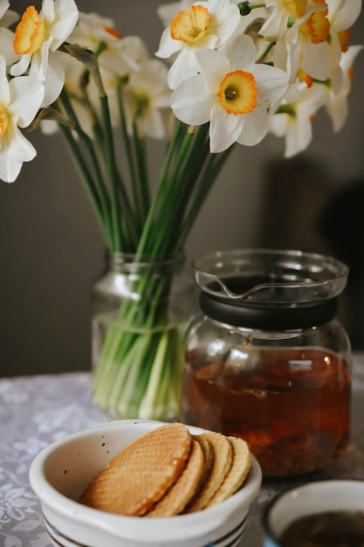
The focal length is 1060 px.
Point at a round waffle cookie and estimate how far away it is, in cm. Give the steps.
Location: (140, 472)
Opposite edges: (94, 508), (189, 432)
Size in the image = sqrt((189 - 94)**2 + (508 - 432)**2) = 122 px
Actual size ~ 7.5 cm
Distance = focal length * actual size / size in the image = 1060 * 7.5 / 122 = 65.2 cm
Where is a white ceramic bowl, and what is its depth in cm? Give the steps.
Location: (116, 529)
Opposite edges: (29, 474), (243, 527)
Size in the image = sqrt((243 - 29)**2 + (527 - 474)**2) = 220 px
Actual size ~ 13.0 cm
Distance = focal length * actual size / size in the image = 1060 * 13.0 / 220 = 62.6 cm
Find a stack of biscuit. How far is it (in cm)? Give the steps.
Location: (170, 474)
Opposite edges: (79, 498), (250, 456)
Size in the image = sqrt((250 - 79)**2 + (498 - 456)**2) = 176 px
Actual size ~ 10.7 cm
Distance = focal length * actual size / size in the image = 1060 * 10.7 / 176 = 64.4 cm
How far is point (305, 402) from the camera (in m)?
0.770
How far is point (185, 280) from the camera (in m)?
0.924
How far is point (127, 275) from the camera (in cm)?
89.5
